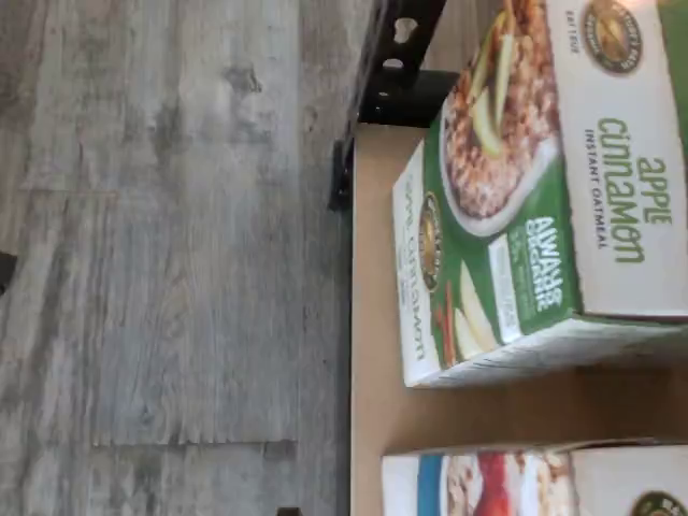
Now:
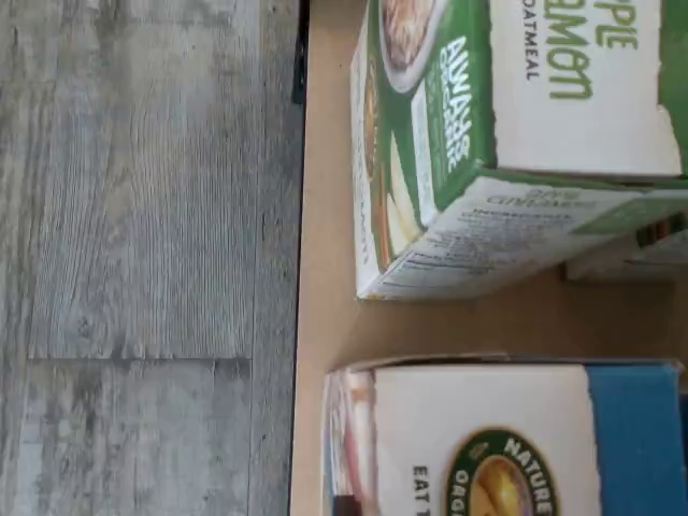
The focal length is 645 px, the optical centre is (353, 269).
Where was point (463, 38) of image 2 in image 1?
[551, 218]
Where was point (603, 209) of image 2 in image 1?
[651, 334]
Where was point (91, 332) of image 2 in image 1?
[151, 420]
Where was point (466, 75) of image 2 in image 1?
[554, 245]
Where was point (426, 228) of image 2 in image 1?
[505, 344]
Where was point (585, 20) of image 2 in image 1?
[635, 205]
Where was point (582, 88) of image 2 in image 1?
[637, 254]
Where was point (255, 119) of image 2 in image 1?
[295, 224]
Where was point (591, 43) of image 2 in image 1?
[641, 221]
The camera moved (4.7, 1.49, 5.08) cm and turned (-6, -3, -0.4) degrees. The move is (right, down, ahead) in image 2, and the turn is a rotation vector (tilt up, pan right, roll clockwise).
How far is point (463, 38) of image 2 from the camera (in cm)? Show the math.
In image 1: (551, 218)
Lens distortion: small
With the camera's turn undone = (551, 218) rotated by (6, 3, 0.4) degrees = (592, 149)
Parallax in x = 592 − 463 = 129 px
Pixels from centre = 592 − 353 = 239 px
Depth = (focal length × move right − pixels from centre × move ahead) / parallax = (645 × 4.7 − 239 × 5.08) / 129 = (3031.5 − 1214.12) / 129 = 1817.38 / 129 = 14.1 cm
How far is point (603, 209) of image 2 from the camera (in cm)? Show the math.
In image 1: (651, 334)
Lens distortion: small
With the camera's turn undone = (651, 334) rotated by (6, 3, 0.4) degrees = (691, 269)
Parallax in x = 691 − 603 = 88 px
Pixels from centre = 691 − 353 = 338 px
Depth = (focal length × move right − pixels from centre × move ahead) / parallax = (645 × 4.7 − 338 × 5.08) / 88 = (3031.5 − 1717.04) / 88 = 1314.46 / 88 = 14.9 cm
